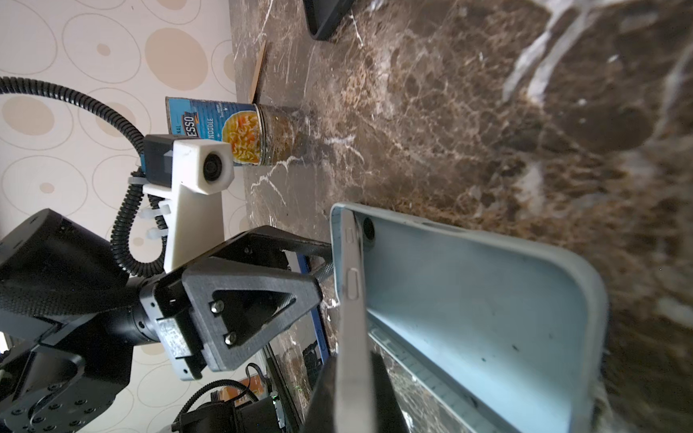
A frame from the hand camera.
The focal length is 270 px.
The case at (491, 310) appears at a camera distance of 10 centimeters.
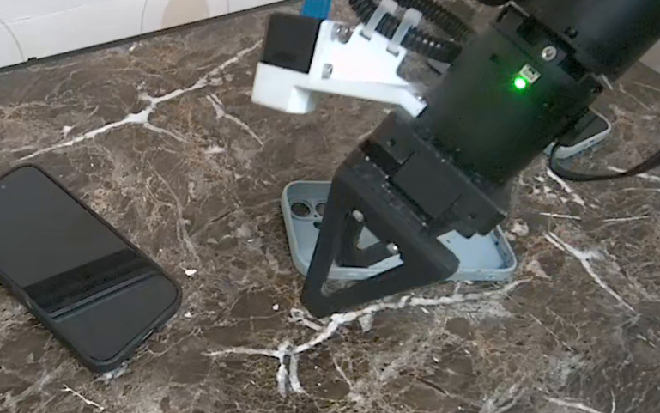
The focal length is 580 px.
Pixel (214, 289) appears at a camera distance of 35 centimeters.
